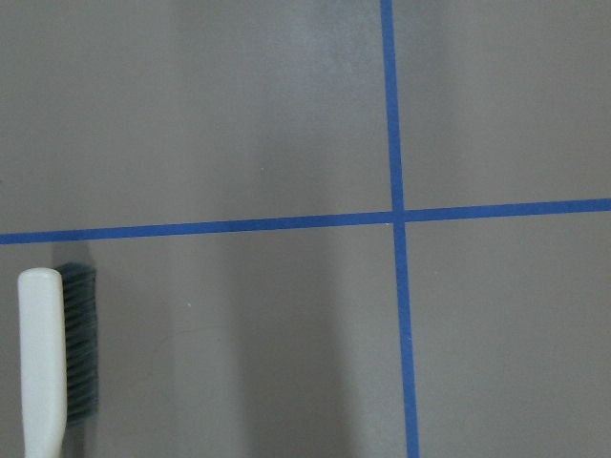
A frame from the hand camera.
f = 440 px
Say whether point 572,334 is located less than 700 millimetres from the camera that shot this. True or false?
Answer: True
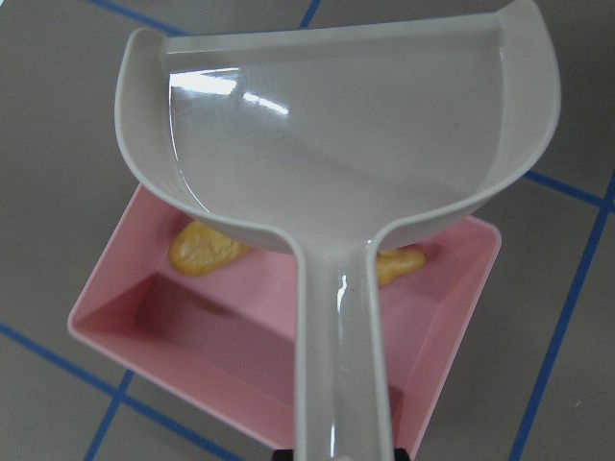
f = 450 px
Say whether point 51,208 is located less than 1200 millimetres from the camera that shot this. True or false?
Answer: True
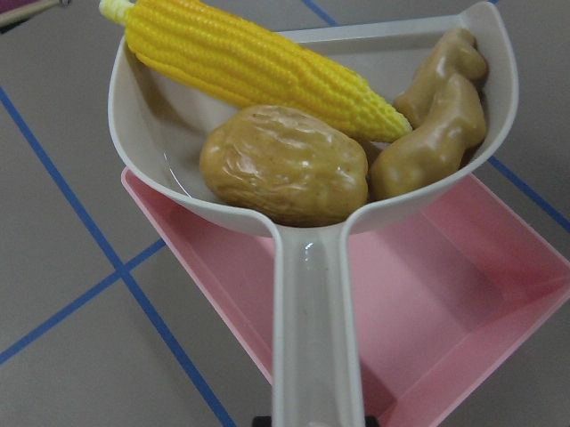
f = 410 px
Say whether point 395,110 is located less than 500 millimetres from the camera that shot this. True or false?
Answer: True
